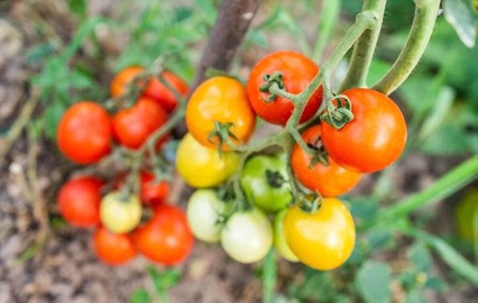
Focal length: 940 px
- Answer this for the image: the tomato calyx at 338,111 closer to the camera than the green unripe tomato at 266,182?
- Yes
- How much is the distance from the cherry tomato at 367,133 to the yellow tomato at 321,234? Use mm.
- 57 millimetres
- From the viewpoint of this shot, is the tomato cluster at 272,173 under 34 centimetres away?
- No
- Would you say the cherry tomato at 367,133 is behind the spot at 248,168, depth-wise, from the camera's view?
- No
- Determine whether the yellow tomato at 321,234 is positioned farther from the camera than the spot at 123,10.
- No
